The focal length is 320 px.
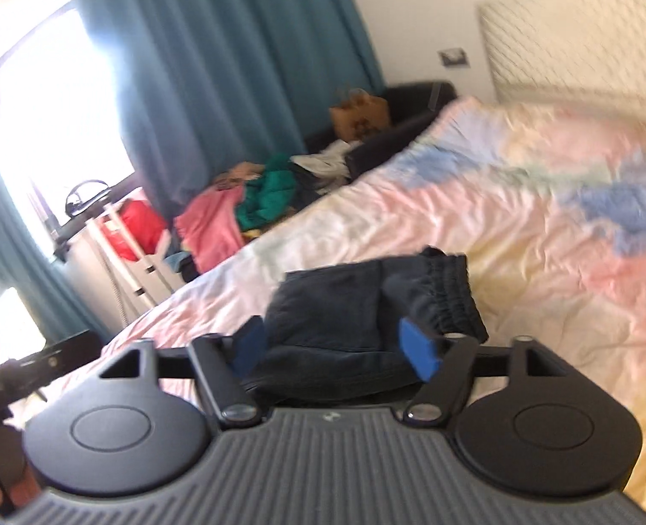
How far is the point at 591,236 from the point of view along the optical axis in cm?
39.3

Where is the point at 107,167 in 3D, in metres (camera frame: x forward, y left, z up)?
(1.476, 1.257, 0.531)

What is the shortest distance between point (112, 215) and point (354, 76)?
1.54 meters

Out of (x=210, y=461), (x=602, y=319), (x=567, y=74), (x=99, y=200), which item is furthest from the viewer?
(x=99, y=200)

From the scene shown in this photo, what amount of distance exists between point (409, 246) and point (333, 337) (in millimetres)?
291

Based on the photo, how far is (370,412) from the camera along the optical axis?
6.0 centimetres

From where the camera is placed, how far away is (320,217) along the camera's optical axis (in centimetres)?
82.6

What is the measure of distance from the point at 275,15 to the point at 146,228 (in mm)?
1332

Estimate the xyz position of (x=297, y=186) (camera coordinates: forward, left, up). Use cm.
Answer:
(131.0, 11.1, 31.9)

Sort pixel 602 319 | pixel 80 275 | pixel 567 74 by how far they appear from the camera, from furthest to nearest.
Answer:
pixel 80 275
pixel 567 74
pixel 602 319

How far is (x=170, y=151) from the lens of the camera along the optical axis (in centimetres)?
147.0

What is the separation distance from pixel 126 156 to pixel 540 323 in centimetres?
180.2

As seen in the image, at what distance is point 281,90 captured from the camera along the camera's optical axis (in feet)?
5.00

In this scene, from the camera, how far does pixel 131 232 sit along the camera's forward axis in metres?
1.29

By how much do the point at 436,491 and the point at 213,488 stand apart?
1.39 inches

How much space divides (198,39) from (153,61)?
26.4 centimetres

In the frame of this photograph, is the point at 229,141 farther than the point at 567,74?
Yes

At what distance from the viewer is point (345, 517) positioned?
0.117ft

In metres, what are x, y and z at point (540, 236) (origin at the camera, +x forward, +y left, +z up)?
(0.465, -0.382, 0.043)

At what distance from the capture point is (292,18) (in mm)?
1396

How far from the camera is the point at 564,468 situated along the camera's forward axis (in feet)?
0.11

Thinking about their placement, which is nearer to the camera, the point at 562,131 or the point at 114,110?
the point at 562,131
